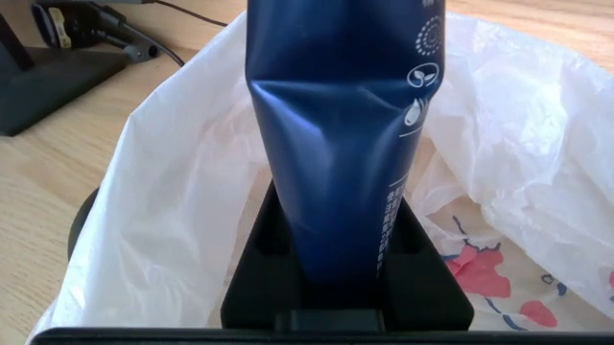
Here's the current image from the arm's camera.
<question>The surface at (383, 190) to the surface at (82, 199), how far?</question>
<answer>about 27.3 centimeters</answer>
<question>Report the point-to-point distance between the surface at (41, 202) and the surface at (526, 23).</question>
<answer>about 46.1 centimeters</answer>
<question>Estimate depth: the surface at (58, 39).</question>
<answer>about 47.9 centimeters</answer>
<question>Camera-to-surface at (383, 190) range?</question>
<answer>about 6.1 centimeters</answer>
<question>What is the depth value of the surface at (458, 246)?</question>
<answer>about 20.7 centimeters</answer>
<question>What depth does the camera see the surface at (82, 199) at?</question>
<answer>about 25.4 centimeters</answer>
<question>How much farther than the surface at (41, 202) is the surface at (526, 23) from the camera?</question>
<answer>about 5.7 centimeters</answer>
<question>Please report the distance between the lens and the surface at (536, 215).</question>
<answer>about 18.6 centimeters</answer>
